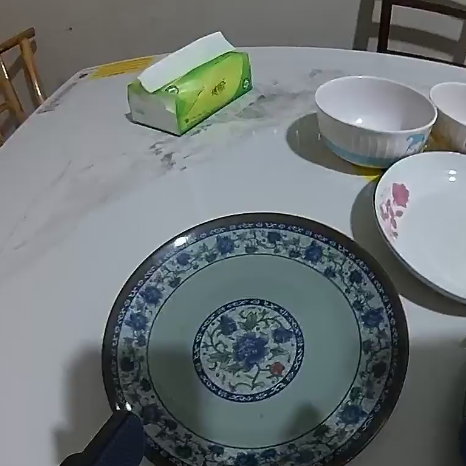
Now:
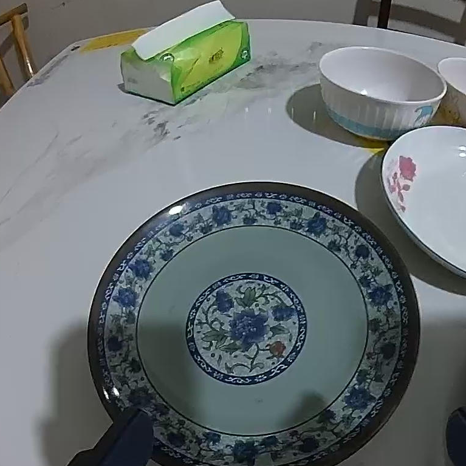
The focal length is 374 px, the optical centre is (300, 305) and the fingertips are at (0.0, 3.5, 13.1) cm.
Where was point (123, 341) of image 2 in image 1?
[134, 361]
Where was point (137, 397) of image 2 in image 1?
[147, 412]
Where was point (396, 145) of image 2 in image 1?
[389, 173]
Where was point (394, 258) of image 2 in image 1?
[385, 283]
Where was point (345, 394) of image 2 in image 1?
[339, 410]
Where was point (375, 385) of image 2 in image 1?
[366, 401]
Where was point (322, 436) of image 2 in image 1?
[317, 448]
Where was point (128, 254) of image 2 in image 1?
[138, 281]
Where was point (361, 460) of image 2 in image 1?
out of view
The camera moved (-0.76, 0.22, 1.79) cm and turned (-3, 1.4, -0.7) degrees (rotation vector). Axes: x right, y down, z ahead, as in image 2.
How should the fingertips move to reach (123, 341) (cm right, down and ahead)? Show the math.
Same point in image 1: (134, 361)
Lens distortion: too large to triangulate
Depth ≈ 20.9 cm
Right of the camera ≈ -10.8 cm
Down from the camera ≈ 2.2 cm
From the fingertips = (right, down, depth) - fingertips = (-10.8, 2.2, 20.9) - (0.0, 3.5, 13.1) = (-10.8, -1.3, 7.8) cm
Between the fingers? no
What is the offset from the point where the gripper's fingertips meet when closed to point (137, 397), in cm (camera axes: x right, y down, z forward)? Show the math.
Same point in image 1: (147, 412)
Lens distortion: too large to triangulate
Depth ≈ 19.3 cm
Right of the camera ≈ -9.3 cm
Down from the camera ≈ 5.2 cm
From the fingertips = (right, down, depth) - fingertips = (-9.3, 5.2, 19.3) - (0.0, 3.5, 13.1) = (-9.3, 1.7, 6.2) cm
Between the fingers? no
